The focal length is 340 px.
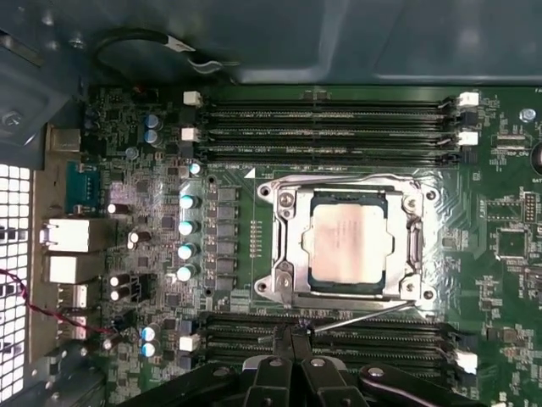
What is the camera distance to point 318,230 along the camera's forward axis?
188mm

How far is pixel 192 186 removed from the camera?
201 millimetres

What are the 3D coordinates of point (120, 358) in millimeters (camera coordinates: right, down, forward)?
(-91, 92, 203)

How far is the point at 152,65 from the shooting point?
0.179 meters

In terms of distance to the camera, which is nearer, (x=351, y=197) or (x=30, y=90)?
(x=30, y=90)

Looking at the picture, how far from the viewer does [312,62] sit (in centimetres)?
17.6

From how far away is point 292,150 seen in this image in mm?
197

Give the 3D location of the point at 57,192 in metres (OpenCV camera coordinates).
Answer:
(-0.119, -0.009, 0.186)

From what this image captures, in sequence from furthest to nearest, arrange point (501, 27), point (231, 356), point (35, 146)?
point (231, 356) → point (35, 146) → point (501, 27)

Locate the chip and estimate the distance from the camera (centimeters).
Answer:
(349, 242), 18.6 centimeters

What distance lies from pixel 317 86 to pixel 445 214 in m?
0.104

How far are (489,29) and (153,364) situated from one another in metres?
0.242

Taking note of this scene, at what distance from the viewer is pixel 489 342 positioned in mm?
187

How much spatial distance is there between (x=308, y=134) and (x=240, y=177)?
4.7cm

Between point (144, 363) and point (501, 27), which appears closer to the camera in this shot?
point (501, 27)

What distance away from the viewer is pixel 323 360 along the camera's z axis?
0.365 feet

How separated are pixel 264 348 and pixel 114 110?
6.64 inches

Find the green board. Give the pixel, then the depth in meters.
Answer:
[500,281], 0.188 meters

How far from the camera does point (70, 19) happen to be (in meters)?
0.136
